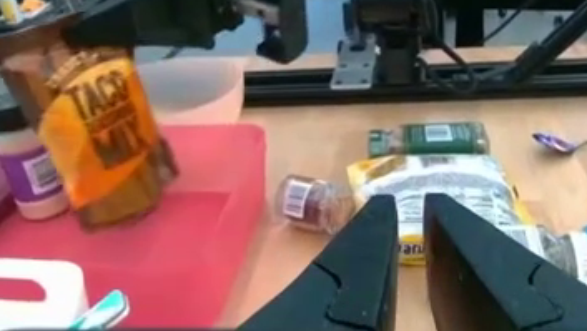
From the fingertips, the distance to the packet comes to 0.25 m.
